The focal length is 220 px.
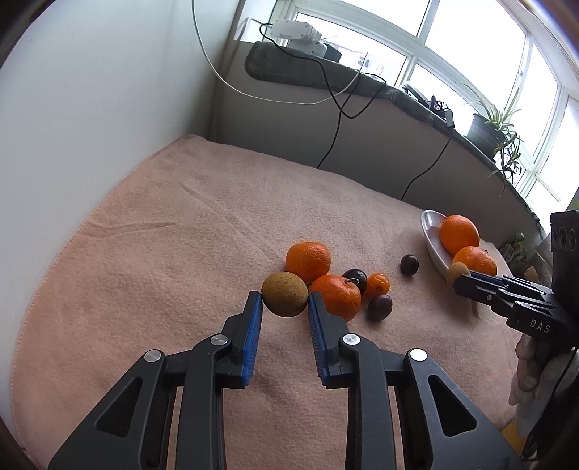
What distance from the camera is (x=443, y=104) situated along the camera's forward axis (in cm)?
43.8

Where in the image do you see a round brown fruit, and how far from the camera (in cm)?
[285,289], 11.3 cm

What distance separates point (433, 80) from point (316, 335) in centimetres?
150.8

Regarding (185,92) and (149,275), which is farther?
(185,92)

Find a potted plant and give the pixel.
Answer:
(489, 127)

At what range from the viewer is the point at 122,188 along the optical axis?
189mm

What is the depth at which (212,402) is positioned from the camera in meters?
0.047

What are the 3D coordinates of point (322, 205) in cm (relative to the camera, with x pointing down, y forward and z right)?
(-4.4, 27.9, 4.7)

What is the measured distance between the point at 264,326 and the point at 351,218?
0.185 m

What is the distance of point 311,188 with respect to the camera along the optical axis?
0.994 feet

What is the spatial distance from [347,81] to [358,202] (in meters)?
0.270

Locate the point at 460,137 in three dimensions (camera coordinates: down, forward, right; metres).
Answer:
(-0.268, 0.394, 0.452)

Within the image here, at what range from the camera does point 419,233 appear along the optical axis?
0.310 meters

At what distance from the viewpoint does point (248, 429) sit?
0.093 metres

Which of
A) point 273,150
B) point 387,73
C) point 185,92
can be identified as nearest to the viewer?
point 185,92

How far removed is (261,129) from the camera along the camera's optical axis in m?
0.442

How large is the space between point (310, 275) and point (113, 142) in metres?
0.228

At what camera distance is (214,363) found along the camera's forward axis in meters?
0.064

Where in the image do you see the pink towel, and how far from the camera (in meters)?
(181, 235), 0.183 meters

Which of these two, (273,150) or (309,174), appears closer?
(309,174)
